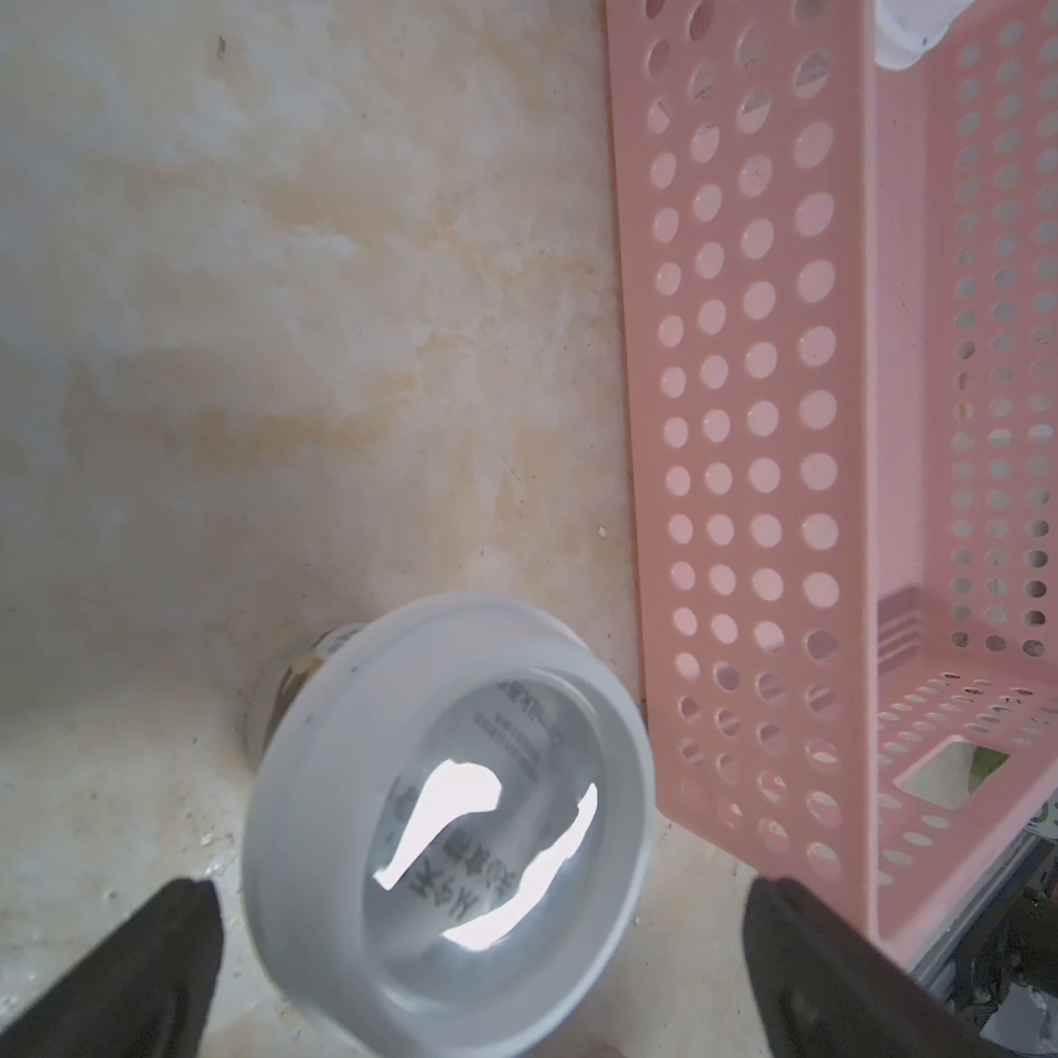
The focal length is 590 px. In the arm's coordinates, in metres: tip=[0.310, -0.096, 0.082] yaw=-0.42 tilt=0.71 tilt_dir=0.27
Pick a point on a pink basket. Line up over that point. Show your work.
Pink basket: pixel (811, 607)
Going straight down, the gripper lands at: (451, 880)
Offset right in the image: about 0.113 m
Offset up in the image: about 0.035 m
Image right, in the arm's axes = (cos(yaw), sin(yaw)) = (cos(-0.42), sin(-0.42)) = (0.913, -0.408)
Image up, in the arm's axes = (-sin(yaw), cos(yaw)) = (0.408, 0.913)
Move = offset right * image right + offset up * image up = 0.113 * (0.913, -0.408) + 0.035 * (0.408, 0.913) = (0.117, -0.014) m
New position = tip + move = (0.310, -0.096) + (0.117, -0.014) = (0.427, -0.110) m
Length of the move = sqrt(0.117^2 + (-0.014)^2) = 0.118 m
Lined up already (within 0.02 m)? 0.118 >= 0.02, so no
